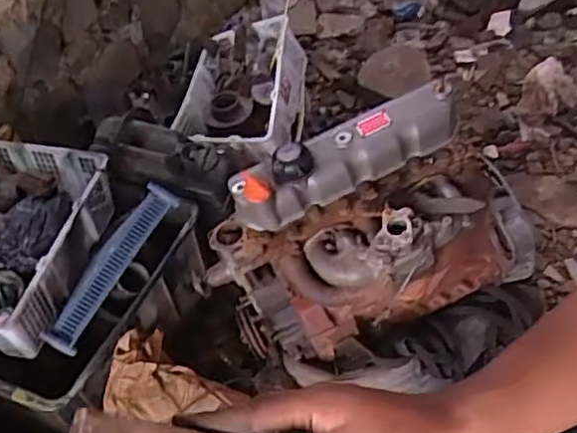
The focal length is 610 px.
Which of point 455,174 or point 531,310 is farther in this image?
point 531,310

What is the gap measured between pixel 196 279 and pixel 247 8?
4.642 ft

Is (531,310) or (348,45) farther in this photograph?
(348,45)

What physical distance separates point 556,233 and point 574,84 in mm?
579

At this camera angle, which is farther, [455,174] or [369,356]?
[369,356]

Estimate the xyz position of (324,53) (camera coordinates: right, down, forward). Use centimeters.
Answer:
(13.5, -59.7, 226.5)

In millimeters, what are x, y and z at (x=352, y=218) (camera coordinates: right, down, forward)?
(124, 4, 1179)

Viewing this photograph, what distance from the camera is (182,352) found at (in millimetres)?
1696

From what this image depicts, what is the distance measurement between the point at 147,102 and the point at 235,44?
36.2 centimetres

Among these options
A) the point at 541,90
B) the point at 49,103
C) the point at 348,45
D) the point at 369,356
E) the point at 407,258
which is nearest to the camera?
the point at 407,258

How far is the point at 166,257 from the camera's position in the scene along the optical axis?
4.698 feet

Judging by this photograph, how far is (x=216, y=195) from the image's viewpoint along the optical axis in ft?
5.029

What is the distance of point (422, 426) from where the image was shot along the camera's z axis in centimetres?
35.5

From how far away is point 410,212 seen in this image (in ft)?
3.566

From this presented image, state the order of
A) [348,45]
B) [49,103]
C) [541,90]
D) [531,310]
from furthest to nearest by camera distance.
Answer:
[348,45]
[541,90]
[49,103]
[531,310]

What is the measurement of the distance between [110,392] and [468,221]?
2.662 feet

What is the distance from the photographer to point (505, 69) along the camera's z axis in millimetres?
2097

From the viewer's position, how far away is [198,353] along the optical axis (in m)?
1.698

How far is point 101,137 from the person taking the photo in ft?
5.011

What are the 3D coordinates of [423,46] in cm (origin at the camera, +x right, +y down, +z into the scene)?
(48.5, -61.1, 220.1)

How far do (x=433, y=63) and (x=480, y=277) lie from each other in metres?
0.992

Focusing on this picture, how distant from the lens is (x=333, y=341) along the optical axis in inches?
54.51

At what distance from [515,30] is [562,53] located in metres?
0.202
